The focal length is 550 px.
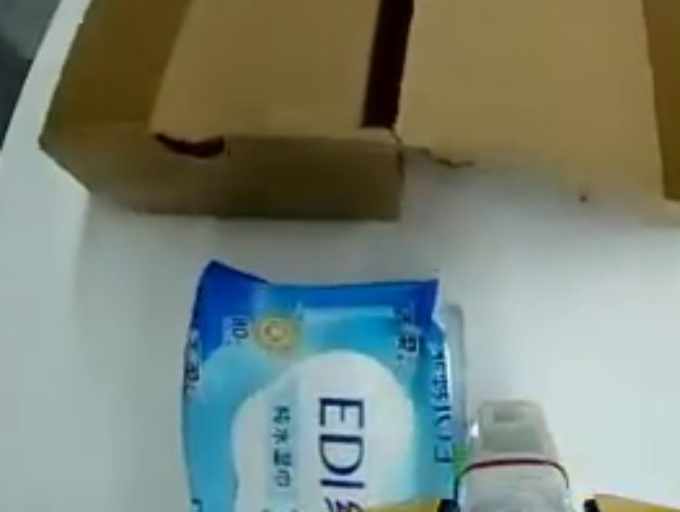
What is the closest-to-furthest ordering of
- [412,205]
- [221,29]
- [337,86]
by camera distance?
[412,205]
[337,86]
[221,29]

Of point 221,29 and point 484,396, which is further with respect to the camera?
point 221,29

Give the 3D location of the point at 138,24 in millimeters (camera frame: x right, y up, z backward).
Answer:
(-119, 121, -267)

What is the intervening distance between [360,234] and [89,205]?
0.165 m

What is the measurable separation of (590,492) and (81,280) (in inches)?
11.32

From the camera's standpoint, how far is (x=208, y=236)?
279mm

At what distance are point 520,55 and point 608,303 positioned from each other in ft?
0.411

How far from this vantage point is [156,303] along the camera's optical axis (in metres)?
0.275

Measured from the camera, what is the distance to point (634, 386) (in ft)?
0.738

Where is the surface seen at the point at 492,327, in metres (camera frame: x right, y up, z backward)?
(0.070, -0.033, -0.244)

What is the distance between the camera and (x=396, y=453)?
0.202 m

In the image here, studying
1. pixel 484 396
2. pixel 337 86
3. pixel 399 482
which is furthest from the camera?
pixel 337 86

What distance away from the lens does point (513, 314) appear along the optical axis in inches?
9.60

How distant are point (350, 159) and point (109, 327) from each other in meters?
0.170

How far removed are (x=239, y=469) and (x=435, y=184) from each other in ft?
0.530

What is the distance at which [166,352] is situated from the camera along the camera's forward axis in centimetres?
26.8

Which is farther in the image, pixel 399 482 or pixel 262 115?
pixel 262 115

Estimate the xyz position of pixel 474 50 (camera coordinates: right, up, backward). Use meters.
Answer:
(0.049, 0.082, -0.201)

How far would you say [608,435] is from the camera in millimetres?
222

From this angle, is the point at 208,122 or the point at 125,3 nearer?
the point at 125,3

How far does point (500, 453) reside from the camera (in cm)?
13.3

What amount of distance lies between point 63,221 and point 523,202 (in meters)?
0.263

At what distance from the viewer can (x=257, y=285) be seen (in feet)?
0.721
